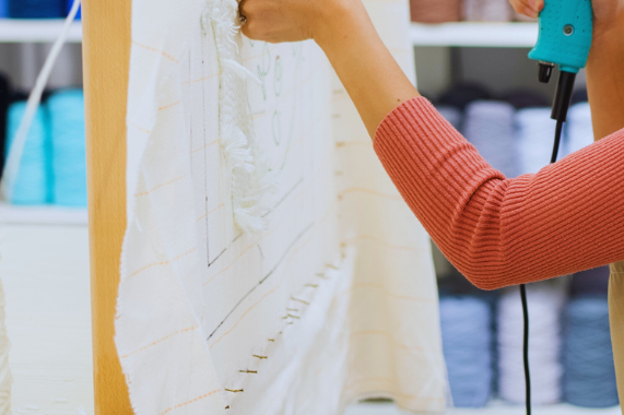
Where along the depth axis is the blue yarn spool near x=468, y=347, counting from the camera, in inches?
Somewhere near 93.7 in.
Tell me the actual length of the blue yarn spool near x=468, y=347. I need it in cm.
I'd say 17.7 cm.
